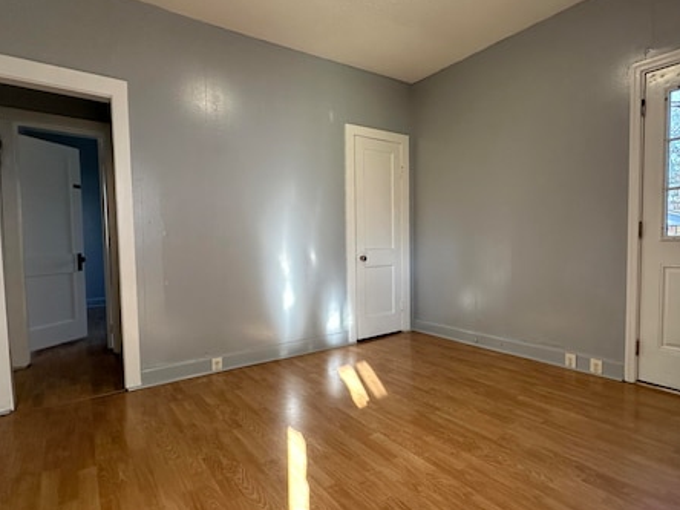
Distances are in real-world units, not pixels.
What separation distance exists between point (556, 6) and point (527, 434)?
300 cm

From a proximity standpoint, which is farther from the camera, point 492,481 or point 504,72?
point 504,72

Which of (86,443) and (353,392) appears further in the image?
(353,392)

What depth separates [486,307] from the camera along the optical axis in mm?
3638

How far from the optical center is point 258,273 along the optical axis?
346 centimetres

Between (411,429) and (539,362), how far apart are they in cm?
163

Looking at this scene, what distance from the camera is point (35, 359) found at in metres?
3.82

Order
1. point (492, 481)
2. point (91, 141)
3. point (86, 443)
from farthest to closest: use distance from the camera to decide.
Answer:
point (91, 141) → point (86, 443) → point (492, 481)

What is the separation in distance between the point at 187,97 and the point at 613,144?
3.16 meters

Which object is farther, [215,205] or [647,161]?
[215,205]

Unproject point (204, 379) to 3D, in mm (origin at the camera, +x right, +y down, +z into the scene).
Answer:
(-1027, 959, 3110)

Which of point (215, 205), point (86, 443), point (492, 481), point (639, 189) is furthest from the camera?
point (215, 205)

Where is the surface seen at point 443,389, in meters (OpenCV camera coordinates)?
(0.73, 0.94, 2.70)

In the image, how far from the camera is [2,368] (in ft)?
8.36

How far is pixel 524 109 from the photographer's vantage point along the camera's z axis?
10.7ft

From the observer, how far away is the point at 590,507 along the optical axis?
145 centimetres

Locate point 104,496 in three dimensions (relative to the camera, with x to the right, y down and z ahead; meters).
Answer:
(-0.96, 1.00, 1.69)

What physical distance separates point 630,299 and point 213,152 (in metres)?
3.28

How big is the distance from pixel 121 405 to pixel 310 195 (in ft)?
7.19

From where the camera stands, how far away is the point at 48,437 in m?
2.25

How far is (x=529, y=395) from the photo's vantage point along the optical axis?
2526 mm

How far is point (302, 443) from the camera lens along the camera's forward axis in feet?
6.74

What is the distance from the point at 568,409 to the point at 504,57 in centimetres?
288
